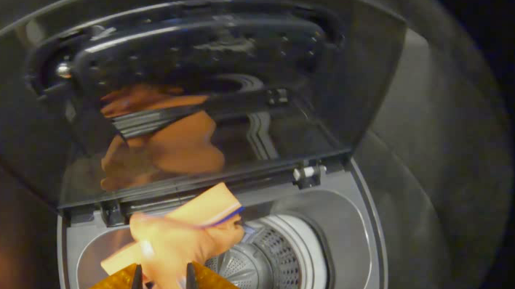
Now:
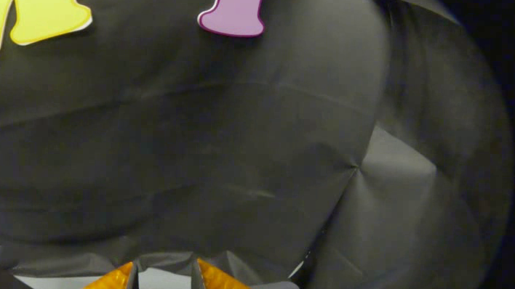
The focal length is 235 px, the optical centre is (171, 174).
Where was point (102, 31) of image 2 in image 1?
out of view
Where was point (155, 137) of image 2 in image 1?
hidden
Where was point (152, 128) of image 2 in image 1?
hidden
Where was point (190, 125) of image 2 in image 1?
hidden
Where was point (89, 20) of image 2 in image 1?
out of view
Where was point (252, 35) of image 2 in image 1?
out of view
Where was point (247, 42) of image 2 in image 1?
out of view
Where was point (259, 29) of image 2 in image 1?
out of view
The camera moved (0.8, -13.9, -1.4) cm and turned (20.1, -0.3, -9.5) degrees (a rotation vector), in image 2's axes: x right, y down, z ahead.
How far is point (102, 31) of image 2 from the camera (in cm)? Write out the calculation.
Same point in image 1: out of view, so can't triangulate
Estimated depth ≈ 31.3 cm
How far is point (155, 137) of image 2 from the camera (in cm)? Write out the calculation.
Same point in image 1: hidden, so can't triangulate
Estimated depth ≈ 51.3 cm
